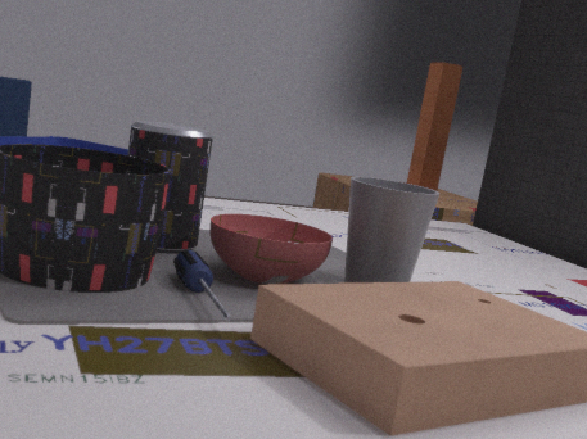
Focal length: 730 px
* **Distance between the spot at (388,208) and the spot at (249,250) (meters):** 0.114 meters
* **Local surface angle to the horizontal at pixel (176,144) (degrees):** 90°
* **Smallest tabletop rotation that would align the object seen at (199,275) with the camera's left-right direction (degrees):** 70°
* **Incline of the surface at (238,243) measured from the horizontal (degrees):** 83°
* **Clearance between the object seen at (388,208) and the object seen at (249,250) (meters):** 0.013 meters
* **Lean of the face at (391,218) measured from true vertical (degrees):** 7°
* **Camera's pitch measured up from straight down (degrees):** 80°
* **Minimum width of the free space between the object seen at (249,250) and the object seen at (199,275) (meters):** 0.017 meters
